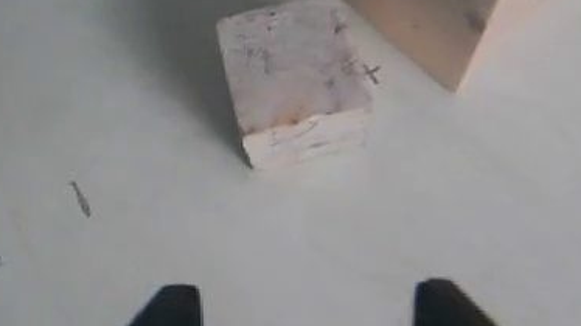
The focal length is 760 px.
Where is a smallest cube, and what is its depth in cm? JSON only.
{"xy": [295, 75], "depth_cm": 22.3}
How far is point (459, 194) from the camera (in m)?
0.250
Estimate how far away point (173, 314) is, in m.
0.104
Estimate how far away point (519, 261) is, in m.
0.243
